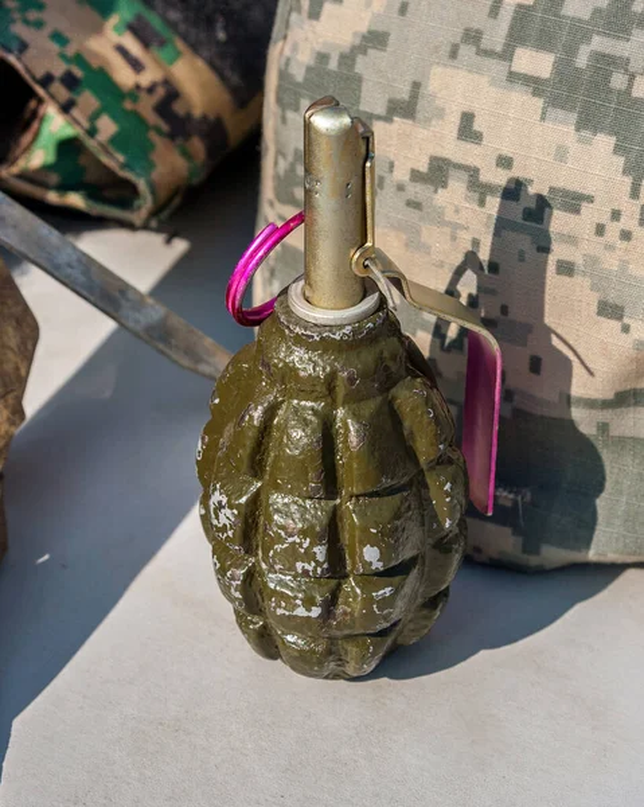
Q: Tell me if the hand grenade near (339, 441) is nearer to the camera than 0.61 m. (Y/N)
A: Y.
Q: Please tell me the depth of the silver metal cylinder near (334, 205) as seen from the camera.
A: 0.307 m.
